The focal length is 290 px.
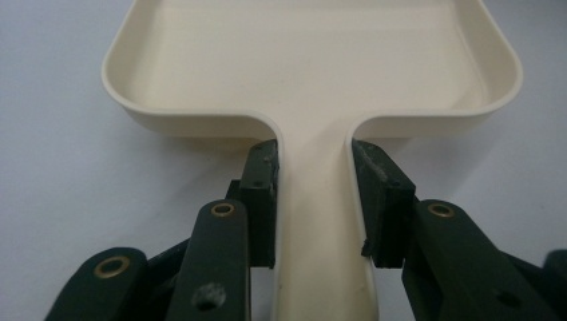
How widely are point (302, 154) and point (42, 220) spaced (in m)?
0.115

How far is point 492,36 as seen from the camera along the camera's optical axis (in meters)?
0.116

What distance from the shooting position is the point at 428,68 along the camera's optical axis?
0.432 ft

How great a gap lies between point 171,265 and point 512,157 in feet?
0.550

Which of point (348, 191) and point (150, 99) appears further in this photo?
point (150, 99)

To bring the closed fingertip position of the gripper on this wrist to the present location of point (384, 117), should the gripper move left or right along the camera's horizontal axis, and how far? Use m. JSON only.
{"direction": "right", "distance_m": 0.024}

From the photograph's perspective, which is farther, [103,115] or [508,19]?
[508,19]

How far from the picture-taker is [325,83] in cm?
12.8

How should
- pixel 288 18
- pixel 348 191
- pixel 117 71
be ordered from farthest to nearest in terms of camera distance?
pixel 288 18 > pixel 117 71 > pixel 348 191

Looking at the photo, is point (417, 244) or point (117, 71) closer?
point (417, 244)

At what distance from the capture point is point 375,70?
0.132 meters

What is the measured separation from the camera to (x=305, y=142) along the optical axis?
110 mm

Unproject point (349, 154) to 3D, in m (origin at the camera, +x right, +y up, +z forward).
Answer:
(0.023, 0.002, 0.098)

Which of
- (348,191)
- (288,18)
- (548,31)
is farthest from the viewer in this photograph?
(548,31)

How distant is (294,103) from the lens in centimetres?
12.1

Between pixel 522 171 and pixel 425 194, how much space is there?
2.15 inches

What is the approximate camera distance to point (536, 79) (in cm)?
17.5

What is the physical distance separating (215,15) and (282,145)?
4.24 inches

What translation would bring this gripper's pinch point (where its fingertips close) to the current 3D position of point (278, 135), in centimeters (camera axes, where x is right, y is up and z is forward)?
(-1.2, 1.5, -1.4)

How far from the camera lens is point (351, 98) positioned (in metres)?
0.122

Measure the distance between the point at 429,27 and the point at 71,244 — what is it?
198 mm

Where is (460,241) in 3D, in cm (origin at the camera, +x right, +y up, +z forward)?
(3.7, -1.7, 6.0)

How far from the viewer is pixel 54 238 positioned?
0.120 m

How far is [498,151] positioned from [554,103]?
57mm

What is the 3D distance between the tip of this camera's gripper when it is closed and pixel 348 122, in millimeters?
27

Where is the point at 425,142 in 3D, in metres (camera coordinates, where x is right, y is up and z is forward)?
(0.075, 0.009, 0.150)

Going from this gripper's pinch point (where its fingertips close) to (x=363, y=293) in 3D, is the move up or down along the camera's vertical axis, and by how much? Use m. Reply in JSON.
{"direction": "down", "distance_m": 0.031}
